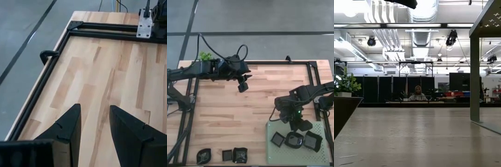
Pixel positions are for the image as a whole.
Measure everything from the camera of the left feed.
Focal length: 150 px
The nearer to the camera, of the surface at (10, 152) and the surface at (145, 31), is the surface at (10, 152).
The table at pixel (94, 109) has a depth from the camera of 47 cm.
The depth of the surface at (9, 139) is 45 cm.
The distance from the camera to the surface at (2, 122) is 146 cm.
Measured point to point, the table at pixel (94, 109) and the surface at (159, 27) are 37 cm apart.
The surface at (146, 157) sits 6 cm from the camera.
